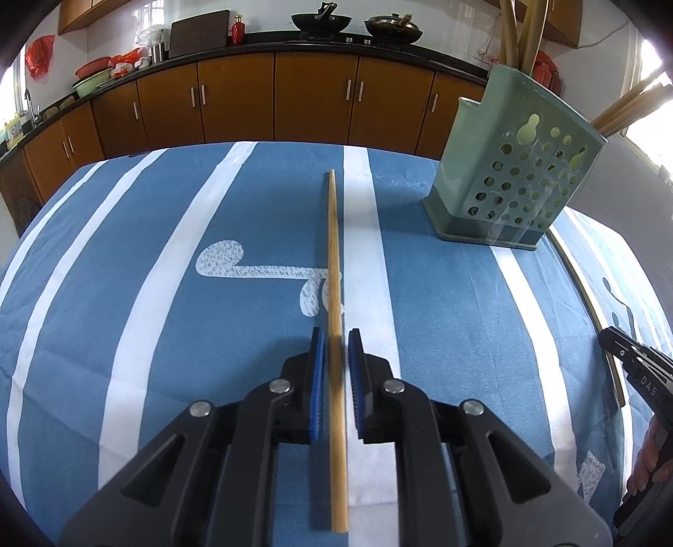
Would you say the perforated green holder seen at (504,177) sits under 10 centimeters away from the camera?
No.
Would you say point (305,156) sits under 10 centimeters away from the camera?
No.
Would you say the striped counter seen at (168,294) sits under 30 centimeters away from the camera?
Yes.
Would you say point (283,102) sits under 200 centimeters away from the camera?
Yes.
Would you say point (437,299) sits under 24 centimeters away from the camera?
Yes.
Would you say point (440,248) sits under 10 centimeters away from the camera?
No.
